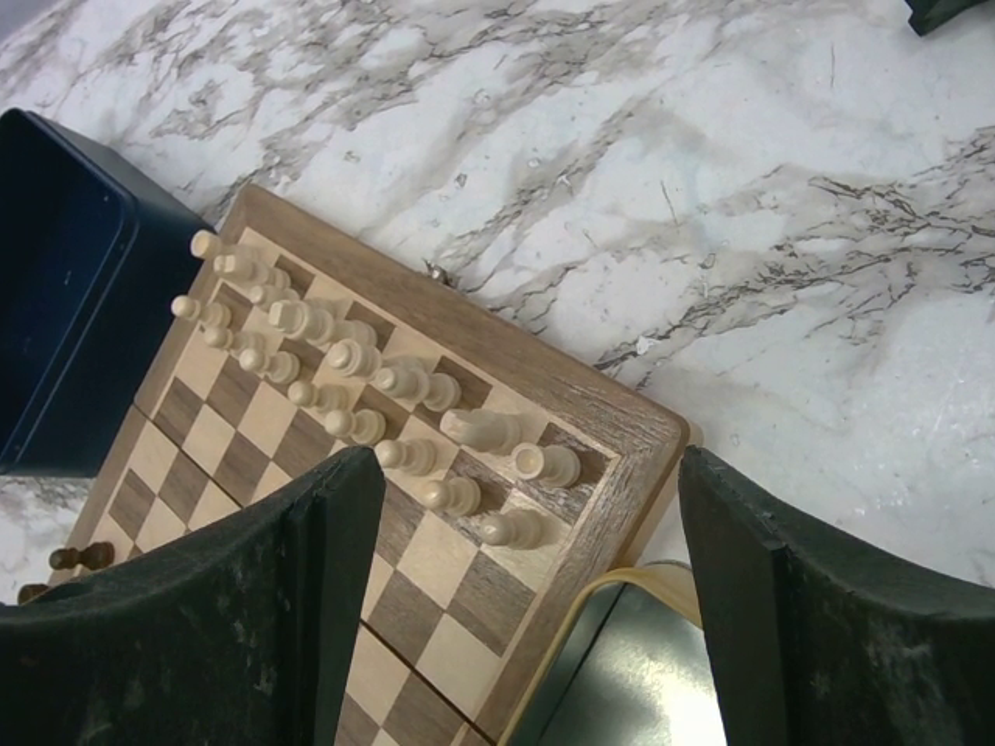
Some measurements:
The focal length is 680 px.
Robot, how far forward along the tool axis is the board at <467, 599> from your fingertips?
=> Approx. 2.5 cm
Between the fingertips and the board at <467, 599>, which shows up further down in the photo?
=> The board at <467, 599>
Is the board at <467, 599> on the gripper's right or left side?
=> Left
